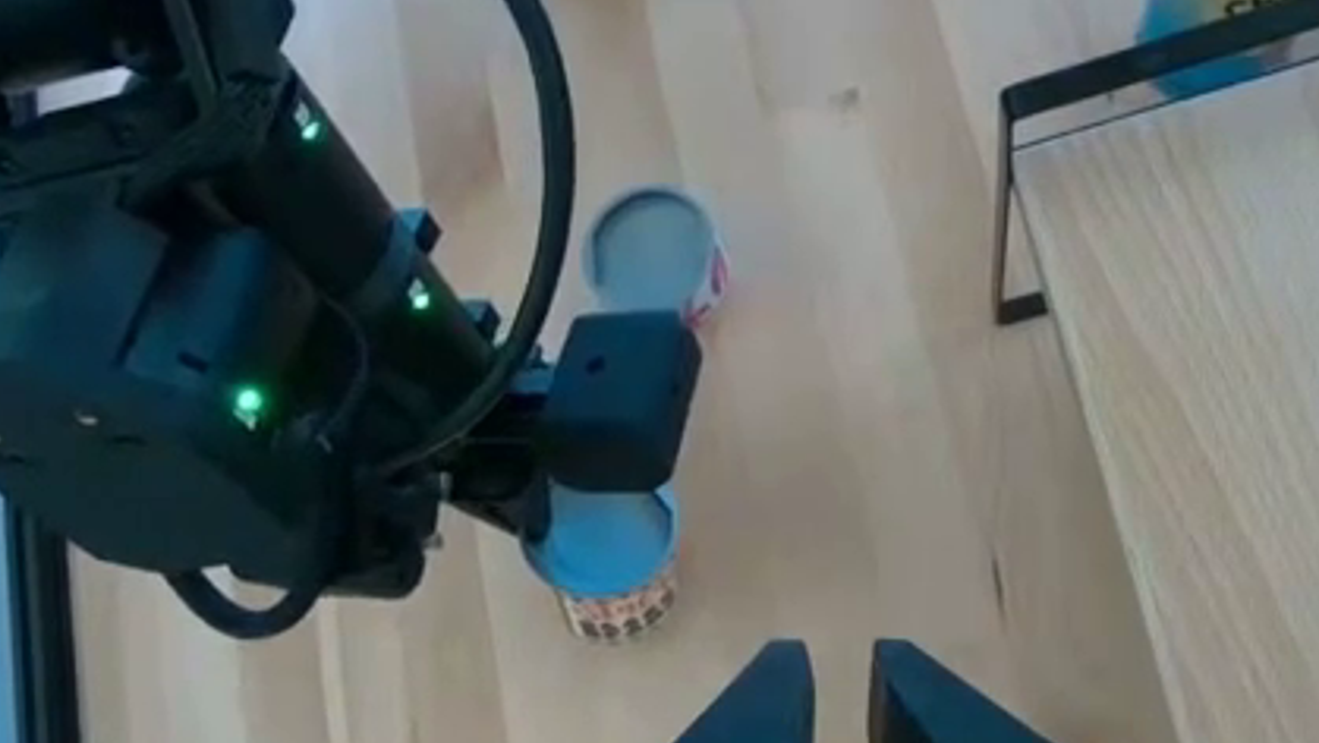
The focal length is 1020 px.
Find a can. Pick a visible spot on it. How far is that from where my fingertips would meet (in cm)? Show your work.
Where the fingertips would meet: at (833, 686), depth ≈ 11.0 cm
Can: at (656, 262), depth ≈ 48.5 cm
Forward = object depth − fingertip depth = 48.5 − 11.0 = 37.5 cm
Right of the fingertips ≈ -4.9 cm
Down from the fingertips ≈ -13.5 cm
Distance = √(forward² + right² + down²) = √(37.5² + (-4.9)² + (-13.5)²) = 40.2 cm
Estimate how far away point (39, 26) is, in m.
0.217
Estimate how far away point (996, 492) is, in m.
0.459
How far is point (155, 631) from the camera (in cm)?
53.9
